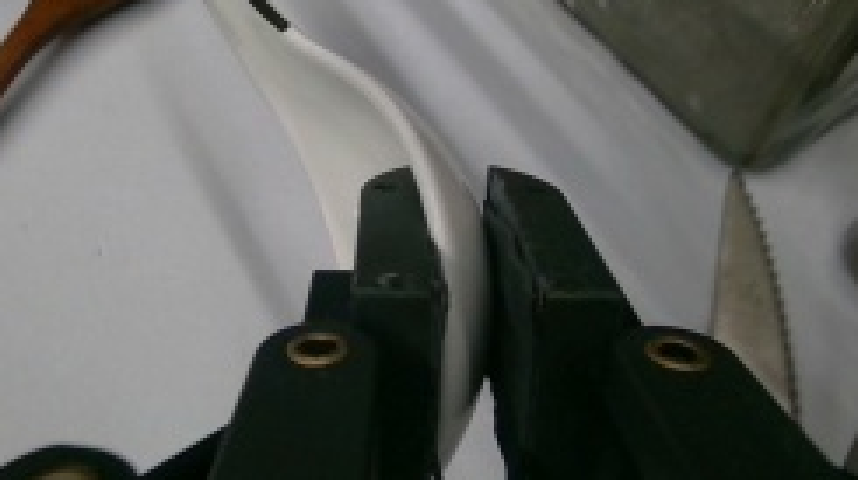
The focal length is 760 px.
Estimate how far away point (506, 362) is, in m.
0.084
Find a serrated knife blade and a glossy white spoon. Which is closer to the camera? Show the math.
Serrated knife blade: at (751, 331), depth ≈ 14.9 cm
Glossy white spoon: at (358, 134), depth ≈ 11.9 cm
Comparison: 11.9 < 14.9
Closer to the camera: glossy white spoon
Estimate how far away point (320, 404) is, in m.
0.061
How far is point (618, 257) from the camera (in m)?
0.161
